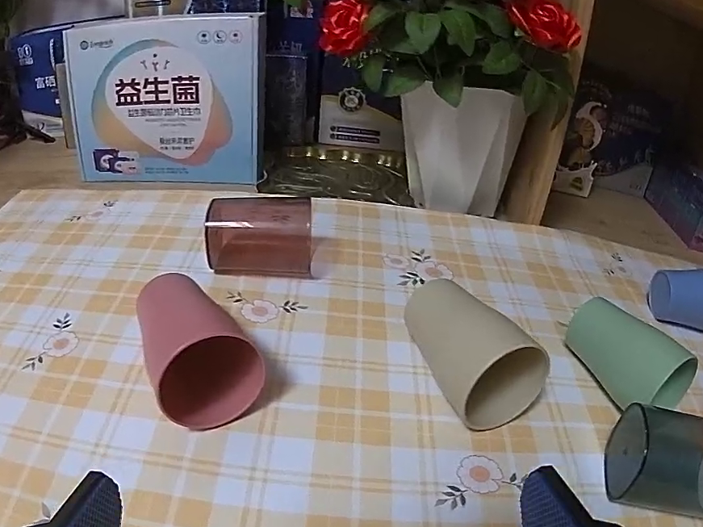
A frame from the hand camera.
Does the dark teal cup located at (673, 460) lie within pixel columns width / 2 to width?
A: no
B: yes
B: yes
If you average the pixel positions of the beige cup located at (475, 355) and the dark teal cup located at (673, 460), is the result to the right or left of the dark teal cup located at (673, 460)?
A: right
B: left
B: left
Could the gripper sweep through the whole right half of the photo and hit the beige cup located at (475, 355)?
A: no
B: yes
B: yes
